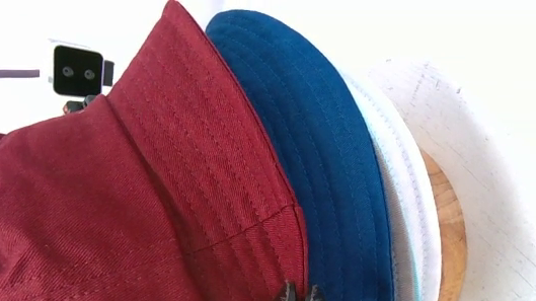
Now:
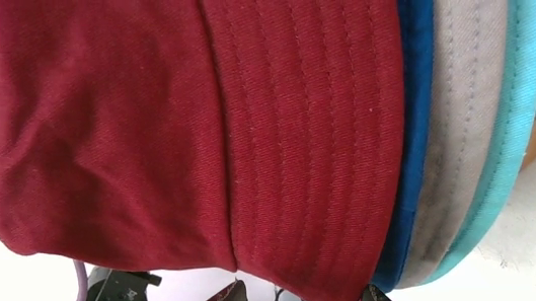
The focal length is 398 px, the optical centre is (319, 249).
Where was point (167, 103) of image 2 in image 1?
moved
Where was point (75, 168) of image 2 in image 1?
moved
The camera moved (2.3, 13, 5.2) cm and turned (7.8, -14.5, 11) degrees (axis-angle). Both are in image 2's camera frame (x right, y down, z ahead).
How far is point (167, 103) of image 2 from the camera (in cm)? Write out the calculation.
In image 1: it moved, so can't triangulate
Depth ~ 10.9 cm
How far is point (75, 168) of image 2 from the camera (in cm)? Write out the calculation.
In image 1: it moved, so can't triangulate
Depth ~ 11.4 cm
